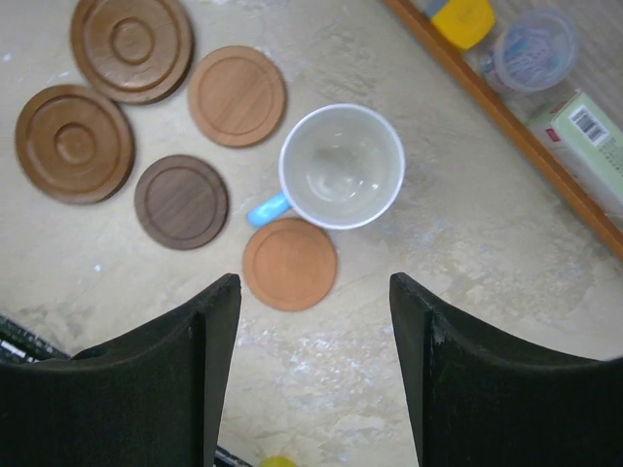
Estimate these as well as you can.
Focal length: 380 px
how far away is pixel [439, 210] from pixel [61, 280]
(A) 74 centimetres
(B) 38 centimetres
(B)

how far away is pixel [417, 233] from pixel [344, 371]
(A) 10 centimetres
(B) 7 centimetres
(C) 4 centimetres
(D) 16 centimetres
(D)

how far away is pixel [460, 88] from pixel [313, 390]
(A) 107 centimetres
(B) 33 centimetres
(C) 59 centimetres
(B)

Estimate depth: pixel [61, 280].
(A) 38 centimetres
(B) 24 centimetres
(A)

Would you say pixel [417, 233] lies more than 69 centimetres from where the camera is?
(A) Yes
(B) No
(B)

Give me the range from the camera to pixel [313, 390].
(A) 26 centimetres
(B) 39 centimetres
(B)

how far away is pixel [460, 88] from the camera in this shot
(A) 35 centimetres
(B) 70 centimetres
(C) 18 centimetres
(A)

